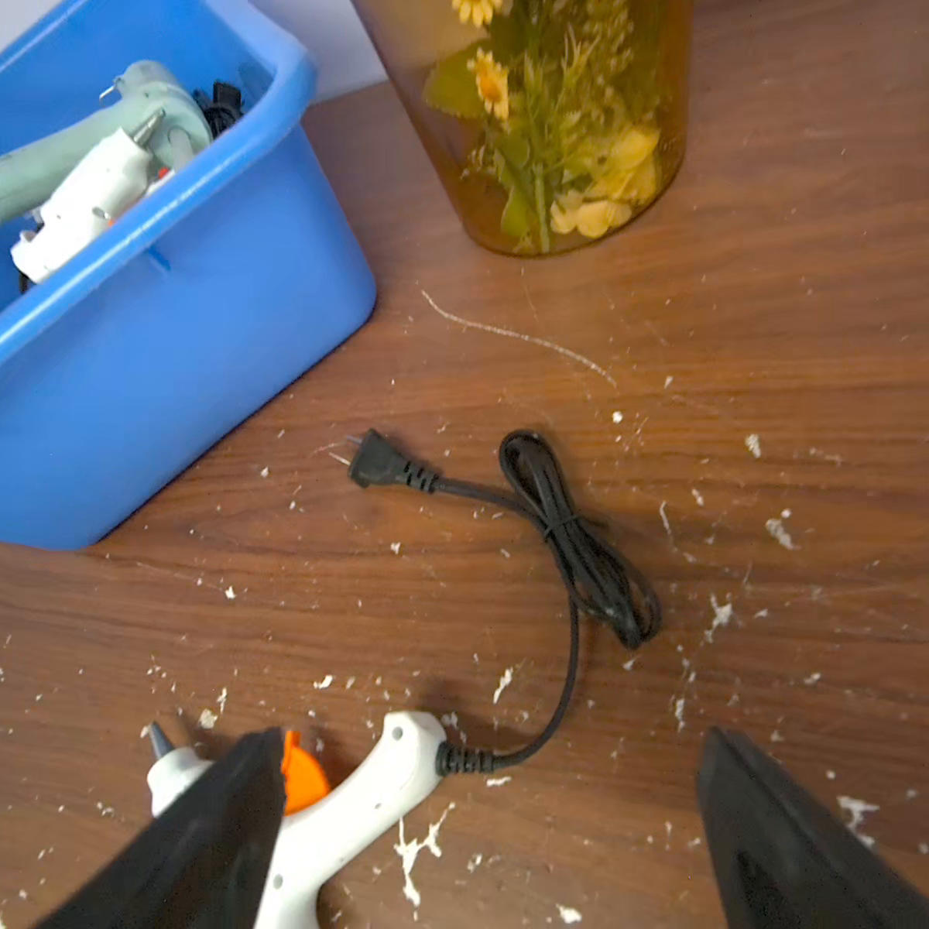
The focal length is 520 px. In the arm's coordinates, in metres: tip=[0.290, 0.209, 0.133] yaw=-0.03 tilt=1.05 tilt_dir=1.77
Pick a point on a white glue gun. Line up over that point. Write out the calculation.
White glue gun: pixel (330, 830)
Where the gripper would land: (604, 788)
Offset right in the picture ≈ -0.102 m
Offset up in the picture ≈ -0.014 m
Picture right, in the arm's axes = (cos(yaw), sin(yaw)) = (cos(-0.03), sin(-0.03)) = (1.000, -0.030)
Picture up, in the arm's axes = (-sin(yaw), cos(yaw)) = (0.030, 1.000)
Move = offset right × picture right + offset up × picture up = -0.102 × (1.000, -0.030) + (-0.014) × (0.030, 1.000) = (-0.102, -0.011) m
New position = tip + move = (0.290, 0.209) + (-0.102, -0.011) = (0.188, 0.198) m
Distance to move = √((-0.102)² + (-0.011)²) = 0.103 m
Lined up before the move (within 0.02 m)? 0.103 ≥ 0.02, so no
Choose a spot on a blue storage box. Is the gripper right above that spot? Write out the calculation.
Blue storage box: pixel (87, 382)
Where the gripper would land: (604, 788)
Offset right in the picture ≈ -0.210 m
Offset up in the picture ≈ 0.154 m
Picture right, in the arm's axes = (cos(yaw), sin(yaw)) = (cos(-0.03), sin(-0.03)) = (1.000, -0.030)
Picture up, in the arm's axes = (-sin(yaw), cos(yaw)) = (0.030, 1.000)
Move = offset right × picture right + offset up × picture up = -0.210 × (1.000, -0.030) + 0.154 × (0.030, 1.000) = (-0.205, 0.160) m
New position = tip + move = (0.290, 0.209) + (-0.205, 0.160) = (0.085, 0.369) m
Distance to move = √((-0.205)² + 0.160²) = 0.260 m
Lined up (within 0.02 m)? 0.260 ≥ 0.02, so no
